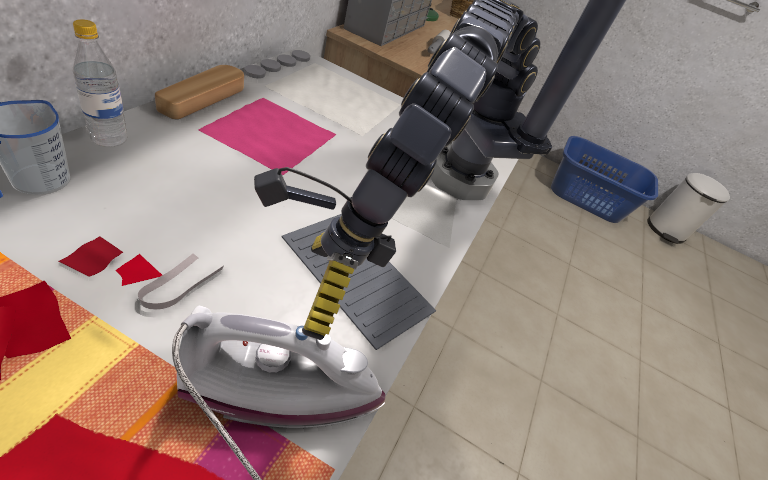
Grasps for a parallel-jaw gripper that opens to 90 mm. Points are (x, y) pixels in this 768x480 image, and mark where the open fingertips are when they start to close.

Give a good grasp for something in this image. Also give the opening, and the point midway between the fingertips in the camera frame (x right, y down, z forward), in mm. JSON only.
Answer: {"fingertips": [[168, 288], [187, 311]], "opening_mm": 50, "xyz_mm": [-299, 87, 621]}

